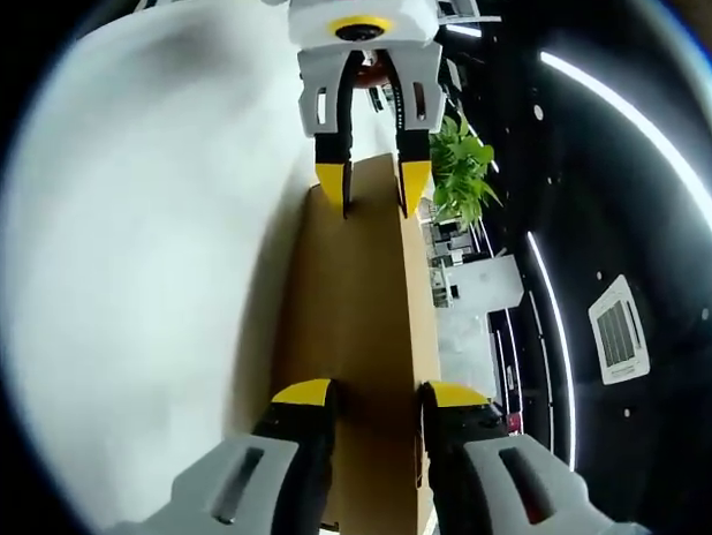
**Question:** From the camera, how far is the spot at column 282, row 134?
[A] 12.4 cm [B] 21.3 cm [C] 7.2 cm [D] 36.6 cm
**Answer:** [B]

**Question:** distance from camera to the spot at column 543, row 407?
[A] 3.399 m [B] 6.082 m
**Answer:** [A]

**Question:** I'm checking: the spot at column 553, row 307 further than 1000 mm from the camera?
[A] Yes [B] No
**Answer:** [A]

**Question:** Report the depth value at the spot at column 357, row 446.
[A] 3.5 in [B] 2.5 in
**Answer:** [A]

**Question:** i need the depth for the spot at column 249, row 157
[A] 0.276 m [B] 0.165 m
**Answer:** [B]

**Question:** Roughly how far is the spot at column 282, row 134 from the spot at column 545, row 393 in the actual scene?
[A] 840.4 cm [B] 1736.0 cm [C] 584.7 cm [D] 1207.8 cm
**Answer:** [C]

